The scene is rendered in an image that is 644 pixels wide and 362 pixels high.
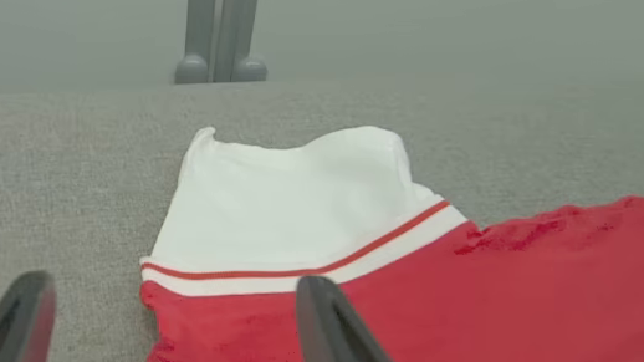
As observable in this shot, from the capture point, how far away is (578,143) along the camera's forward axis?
440mm

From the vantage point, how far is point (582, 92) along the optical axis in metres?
0.52

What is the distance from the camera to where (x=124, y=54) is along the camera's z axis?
0.70 metres

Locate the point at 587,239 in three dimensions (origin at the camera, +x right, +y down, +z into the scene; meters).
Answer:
(0.127, 0.030, 0.341)

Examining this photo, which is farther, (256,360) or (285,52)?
(285,52)

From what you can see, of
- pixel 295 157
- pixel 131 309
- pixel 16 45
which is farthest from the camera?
pixel 16 45

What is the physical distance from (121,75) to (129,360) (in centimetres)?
54.8

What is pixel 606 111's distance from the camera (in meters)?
0.49

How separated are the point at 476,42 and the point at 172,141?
603mm

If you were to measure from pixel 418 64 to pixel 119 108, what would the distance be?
536 millimetres

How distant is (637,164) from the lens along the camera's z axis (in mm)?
431

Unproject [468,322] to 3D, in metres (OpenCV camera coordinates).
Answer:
(0.060, 0.060, 0.275)

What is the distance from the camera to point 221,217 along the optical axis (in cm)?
28.7

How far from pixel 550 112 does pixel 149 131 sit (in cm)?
27.6

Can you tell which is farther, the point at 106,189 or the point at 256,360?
the point at 106,189

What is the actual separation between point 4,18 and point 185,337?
54.9 cm

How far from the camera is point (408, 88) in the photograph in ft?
1.56

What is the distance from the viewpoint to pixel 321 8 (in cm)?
75.5

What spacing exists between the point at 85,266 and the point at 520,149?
0.909ft

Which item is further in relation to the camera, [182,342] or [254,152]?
[254,152]

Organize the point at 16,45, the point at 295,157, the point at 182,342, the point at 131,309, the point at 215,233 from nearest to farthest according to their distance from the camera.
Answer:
the point at 182,342 < the point at 131,309 < the point at 215,233 < the point at 295,157 < the point at 16,45

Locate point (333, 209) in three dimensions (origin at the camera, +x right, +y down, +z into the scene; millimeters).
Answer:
(5, 14, 308)

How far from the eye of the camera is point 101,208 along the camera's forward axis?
0.952ft
